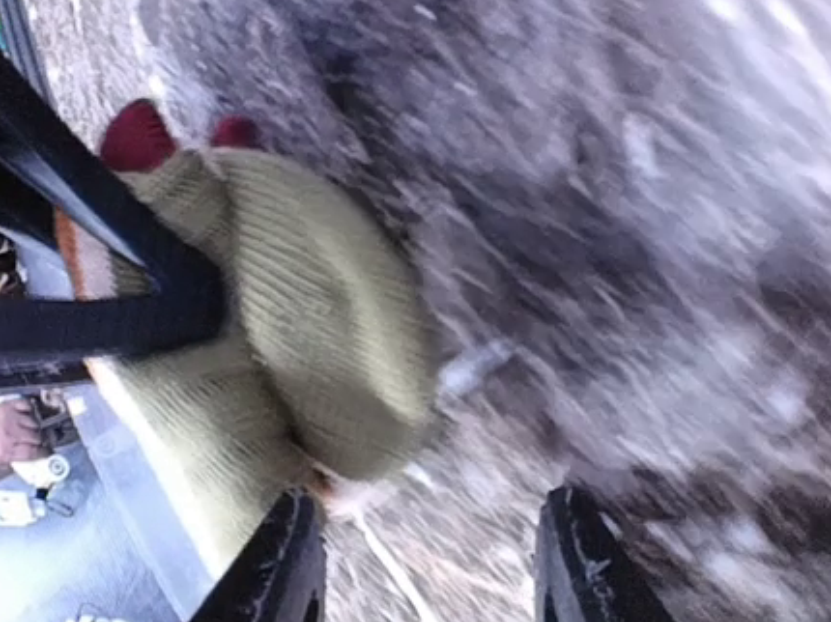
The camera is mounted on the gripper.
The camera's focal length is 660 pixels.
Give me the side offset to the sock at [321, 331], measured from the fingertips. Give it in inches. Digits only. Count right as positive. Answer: -0.7
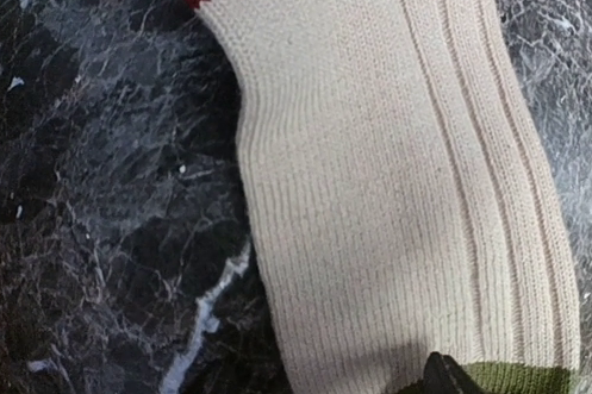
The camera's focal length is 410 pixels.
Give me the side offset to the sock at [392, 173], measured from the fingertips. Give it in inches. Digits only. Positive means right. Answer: +0.5
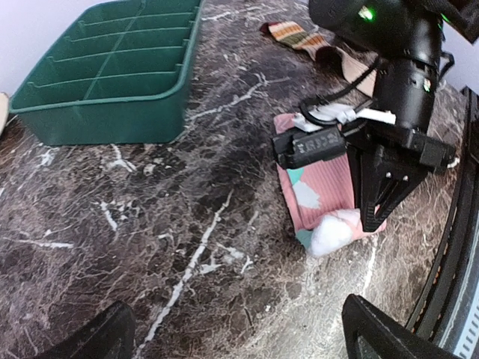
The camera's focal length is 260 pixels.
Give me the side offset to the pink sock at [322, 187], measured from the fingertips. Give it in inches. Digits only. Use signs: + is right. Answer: +3.5
